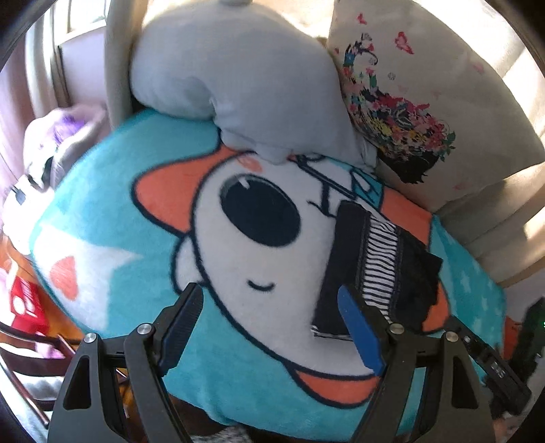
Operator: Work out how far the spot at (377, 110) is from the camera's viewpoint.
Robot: The depth is 0.216 m.
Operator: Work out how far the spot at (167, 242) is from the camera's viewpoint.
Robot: The depth is 0.197 m.
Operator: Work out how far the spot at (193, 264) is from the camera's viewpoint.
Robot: The depth is 0.195 m.
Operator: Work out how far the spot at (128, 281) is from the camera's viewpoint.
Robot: The depth is 0.169 m.
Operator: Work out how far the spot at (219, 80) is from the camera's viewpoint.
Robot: The depth is 0.209 m.
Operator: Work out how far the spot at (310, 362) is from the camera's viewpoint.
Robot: The depth is 0.178 m.
